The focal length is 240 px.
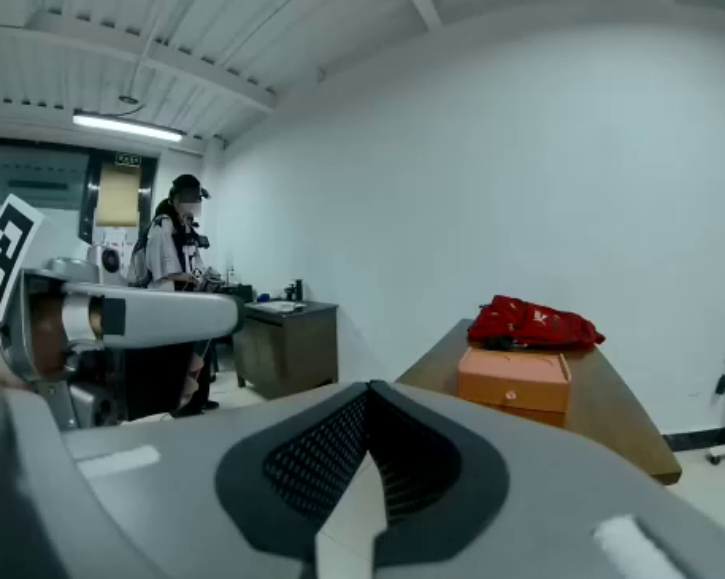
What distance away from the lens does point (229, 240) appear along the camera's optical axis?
2.926 metres

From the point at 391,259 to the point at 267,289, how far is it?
1487 millimetres

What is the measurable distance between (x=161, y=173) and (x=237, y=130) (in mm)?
1351

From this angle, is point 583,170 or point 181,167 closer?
point 583,170

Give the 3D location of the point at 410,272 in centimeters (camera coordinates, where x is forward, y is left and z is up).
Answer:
(146.8, -29.6, 10.8)

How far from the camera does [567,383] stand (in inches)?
14.90

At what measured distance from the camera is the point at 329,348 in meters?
1.812

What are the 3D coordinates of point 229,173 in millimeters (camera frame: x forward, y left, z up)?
(2891, 1873, 1583)

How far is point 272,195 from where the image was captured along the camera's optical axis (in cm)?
227.6

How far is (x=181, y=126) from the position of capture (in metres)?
2.502

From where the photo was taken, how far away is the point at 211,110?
2.265 metres

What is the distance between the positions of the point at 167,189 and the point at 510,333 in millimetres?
4388

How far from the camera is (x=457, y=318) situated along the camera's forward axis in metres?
1.315

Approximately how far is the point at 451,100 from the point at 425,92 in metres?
0.205

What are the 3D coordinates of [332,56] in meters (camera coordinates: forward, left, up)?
(1.604, 0.295, 2.092)

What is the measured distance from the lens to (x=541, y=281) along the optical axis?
103.4 centimetres

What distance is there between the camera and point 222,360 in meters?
2.610

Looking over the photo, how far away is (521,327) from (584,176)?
84.9cm

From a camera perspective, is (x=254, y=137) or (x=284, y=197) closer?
(x=284, y=197)

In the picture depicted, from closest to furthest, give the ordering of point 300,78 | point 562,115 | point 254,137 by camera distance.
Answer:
point 562,115 → point 300,78 → point 254,137

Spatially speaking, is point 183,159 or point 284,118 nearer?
point 284,118

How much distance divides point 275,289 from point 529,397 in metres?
2.278

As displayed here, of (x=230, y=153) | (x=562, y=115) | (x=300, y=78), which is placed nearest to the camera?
(x=562, y=115)
